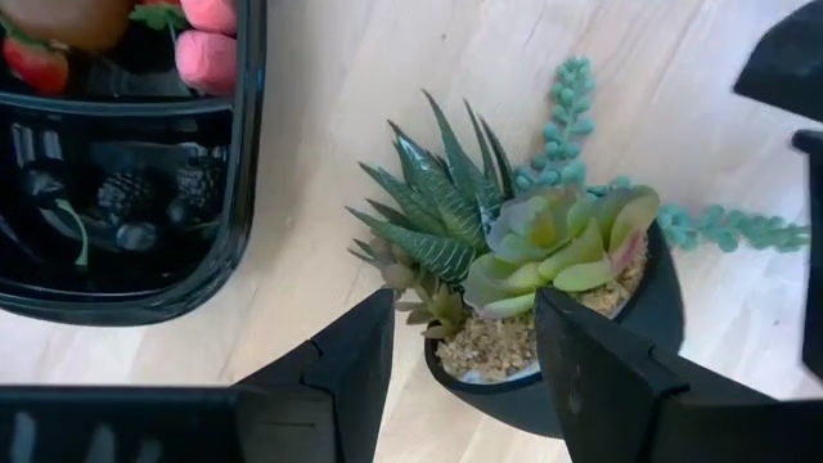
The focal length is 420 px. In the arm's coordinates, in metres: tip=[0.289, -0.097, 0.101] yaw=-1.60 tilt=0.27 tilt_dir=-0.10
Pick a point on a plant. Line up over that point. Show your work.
Plant: pixel (516, 263)
Going straight down, the gripper lands at: (437, 269)
Error right in the picture ≈ 0.025 m
Error up in the picture ≈ 0.007 m
Picture right, in the arm's axes = (cos(yaw), sin(yaw)) = (cos(-1.60), sin(-1.60)) = (-0.029, -1.000)
Picture up, in the arm's axes = (-sin(yaw), cos(yaw)) = (1.000, -0.029)
Move = error right × picture right + error up × picture up = 0.025 × (-0.029, -1.000) + 0.007 × (1.000, -0.029) = (0.006, -0.025) m
Goal = tip + move = (0.289, -0.097) + (0.006, -0.025) = (0.295, -0.122) m
Distance to move = √(0.006² + (-0.025)²) = 0.026 m
Lined up before the move (within 0.02 m)? 0.026 ≥ 0.02, so no
